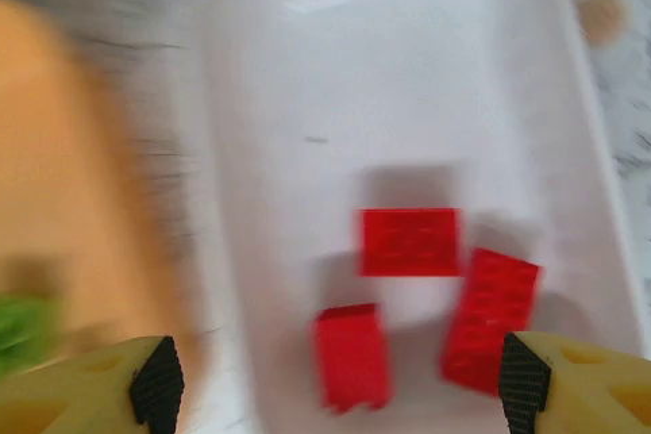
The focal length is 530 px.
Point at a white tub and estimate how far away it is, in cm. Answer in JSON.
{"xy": [395, 57], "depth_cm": 28.4}
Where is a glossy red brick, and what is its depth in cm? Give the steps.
Location: (409, 242)
Edge pixels: (362, 242), (458, 242)
Span in the image = 458 - 362 = 96 px
True span ≈ 4.5 cm
Depth = focal length · true span / span in the image = 530 · 4.5 / 96 = 24.8 cm
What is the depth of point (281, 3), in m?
0.28
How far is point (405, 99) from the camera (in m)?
0.28
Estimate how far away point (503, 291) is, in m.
0.25
